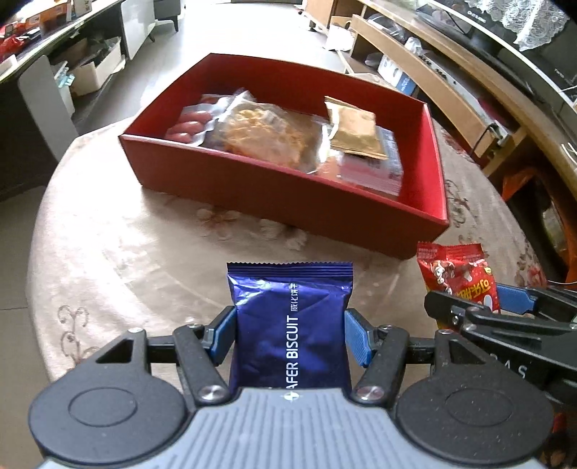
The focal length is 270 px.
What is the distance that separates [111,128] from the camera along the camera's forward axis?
0.257m

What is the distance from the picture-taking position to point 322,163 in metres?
0.214

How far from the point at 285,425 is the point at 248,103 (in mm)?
255

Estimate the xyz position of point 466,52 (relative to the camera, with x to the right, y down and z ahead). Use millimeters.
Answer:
(395, -447, 378)

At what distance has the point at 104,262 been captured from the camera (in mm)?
191

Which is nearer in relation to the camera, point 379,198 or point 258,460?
point 258,460

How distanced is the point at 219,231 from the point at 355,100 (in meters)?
0.212

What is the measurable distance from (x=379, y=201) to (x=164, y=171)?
169 millimetres

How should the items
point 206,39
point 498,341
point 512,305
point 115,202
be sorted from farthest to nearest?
point 206,39
point 115,202
point 512,305
point 498,341

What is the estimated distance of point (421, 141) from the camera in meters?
0.240

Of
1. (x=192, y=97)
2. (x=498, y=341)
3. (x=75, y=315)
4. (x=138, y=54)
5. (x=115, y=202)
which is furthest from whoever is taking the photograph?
(x=138, y=54)

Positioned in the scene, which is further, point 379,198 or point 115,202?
point 115,202

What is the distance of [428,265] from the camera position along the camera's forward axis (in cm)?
16.0

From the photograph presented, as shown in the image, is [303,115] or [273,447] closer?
[273,447]

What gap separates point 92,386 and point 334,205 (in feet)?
0.573

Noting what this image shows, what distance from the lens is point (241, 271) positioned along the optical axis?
0.149 meters

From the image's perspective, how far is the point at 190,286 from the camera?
0.639ft

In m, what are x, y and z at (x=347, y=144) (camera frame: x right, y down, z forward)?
(0.043, -0.081, 0.192)

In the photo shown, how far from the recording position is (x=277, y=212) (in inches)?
8.43

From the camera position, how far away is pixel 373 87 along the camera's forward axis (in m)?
0.250

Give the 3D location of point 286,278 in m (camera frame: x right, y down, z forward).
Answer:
(-0.003, 0.015, 0.148)

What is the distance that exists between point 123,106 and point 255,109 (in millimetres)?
777

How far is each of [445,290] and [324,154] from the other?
14.4 centimetres
